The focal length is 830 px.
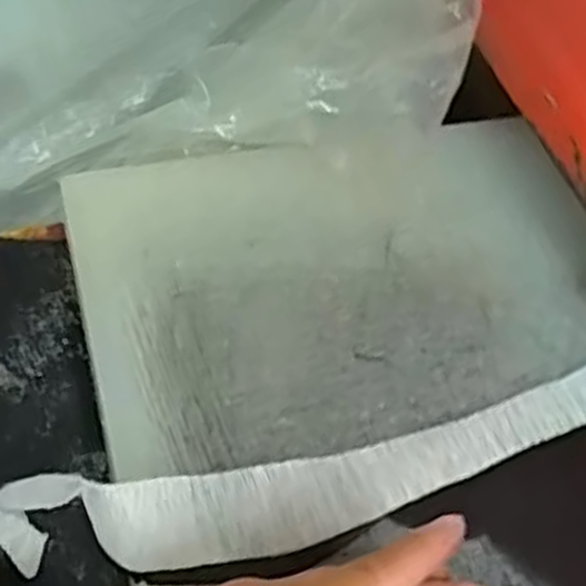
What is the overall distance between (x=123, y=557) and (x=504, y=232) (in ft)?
0.936

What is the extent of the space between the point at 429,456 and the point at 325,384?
61 mm

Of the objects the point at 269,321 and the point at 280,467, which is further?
the point at 269,321

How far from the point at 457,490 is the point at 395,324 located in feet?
0.304

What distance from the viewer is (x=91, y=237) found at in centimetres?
46.6

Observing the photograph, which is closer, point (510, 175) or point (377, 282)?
point (377, 282)

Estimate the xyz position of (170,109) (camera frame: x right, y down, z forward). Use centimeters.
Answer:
(-7.2, -10.8, 48.1)

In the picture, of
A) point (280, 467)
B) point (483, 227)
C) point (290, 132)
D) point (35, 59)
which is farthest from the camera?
point (35, 59)

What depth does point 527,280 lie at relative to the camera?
1.583 ft

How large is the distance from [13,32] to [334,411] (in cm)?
43.1

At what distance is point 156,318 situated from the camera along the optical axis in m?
0.432

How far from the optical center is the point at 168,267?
0.453 meters

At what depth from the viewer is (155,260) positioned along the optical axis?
0.459 meters

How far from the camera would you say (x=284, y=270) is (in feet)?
1.514

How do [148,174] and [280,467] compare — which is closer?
[280,467]

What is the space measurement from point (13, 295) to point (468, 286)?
0.253 meters

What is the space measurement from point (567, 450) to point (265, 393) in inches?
5.95

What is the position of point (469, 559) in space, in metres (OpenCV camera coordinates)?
(0.078, 0.119, 0.387)

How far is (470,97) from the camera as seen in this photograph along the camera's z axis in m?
0.540

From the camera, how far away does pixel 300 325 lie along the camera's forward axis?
443mm

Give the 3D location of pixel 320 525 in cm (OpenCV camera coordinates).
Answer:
(1.2, 10.5, 38.4)

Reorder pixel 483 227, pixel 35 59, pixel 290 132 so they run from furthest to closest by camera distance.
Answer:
pixel 35 59 → pixel 483 227 → pixel 290 132

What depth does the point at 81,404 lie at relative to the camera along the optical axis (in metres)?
0.435
